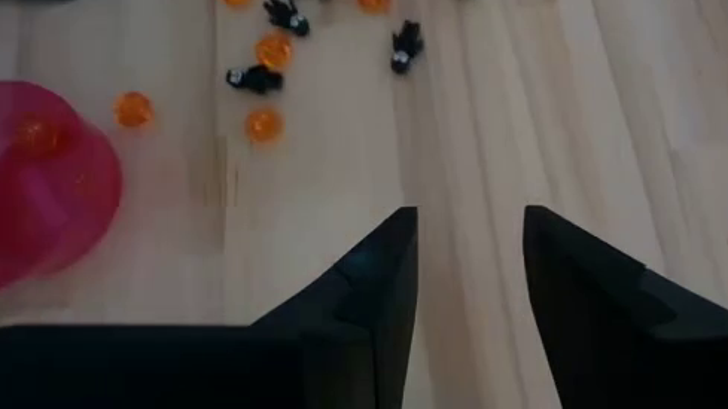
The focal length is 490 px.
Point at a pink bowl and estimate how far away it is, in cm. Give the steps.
Position in the image: (27, 203)
Edges: (31, 84), (31, 275)
Span in pixels = 275 - 84 = 191 px
Actual span ≈ 11.8 cm
Depth = focal length * actual span / span in pixels = 490 * 11.8 / 191 = 30.3 cm
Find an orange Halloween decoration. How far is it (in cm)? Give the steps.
Position in the image: (273, 49)
Edges: (257, 41), (289, 57)
Span in pixels = sqrt((289 - 257)^2 + (57 - 41)^2) = 36 px
Actual span ≈ 2.4 cm
Depth = focal length * actual span / span in pixels = 490 * 2.4 / 36 = 32.7 cm
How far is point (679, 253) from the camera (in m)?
0.28
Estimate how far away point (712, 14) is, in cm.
32.5
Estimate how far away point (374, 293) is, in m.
0.07
